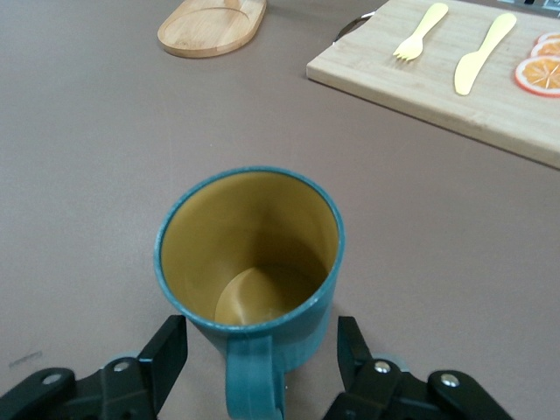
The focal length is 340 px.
Q: What's the z-distance of the handle at pixel (255, 385) from the camera? No need to be exact.
A: 5 inches
